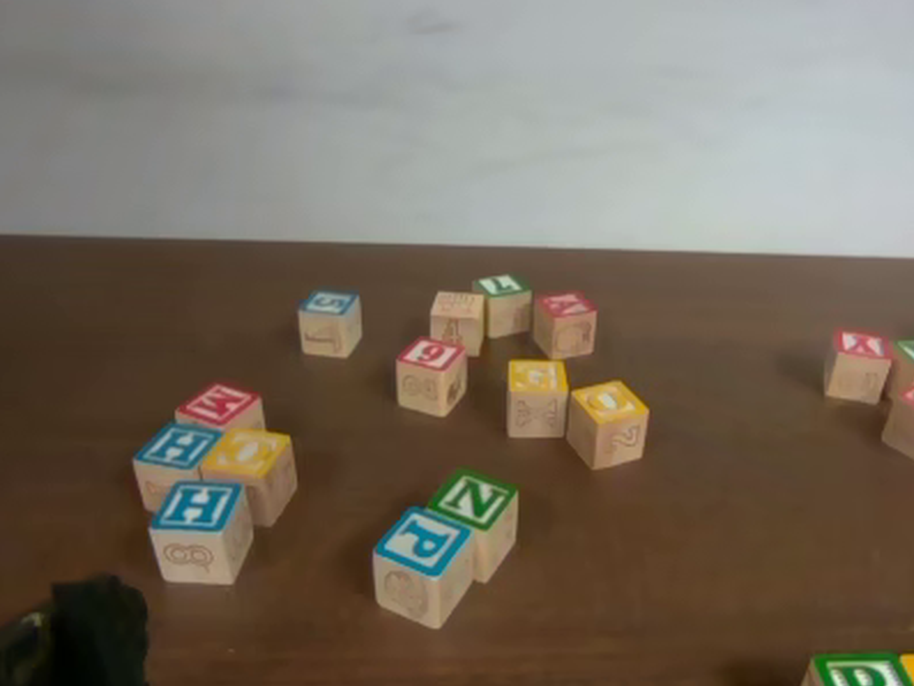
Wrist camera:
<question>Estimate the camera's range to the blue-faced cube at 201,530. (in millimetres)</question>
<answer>295 mm.</answer>
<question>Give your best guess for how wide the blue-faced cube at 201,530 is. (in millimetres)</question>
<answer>39 mm.</answer>
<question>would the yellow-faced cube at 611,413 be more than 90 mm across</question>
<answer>No.</answer>
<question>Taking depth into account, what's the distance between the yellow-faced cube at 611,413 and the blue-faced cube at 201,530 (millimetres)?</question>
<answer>195 mm.</answer>
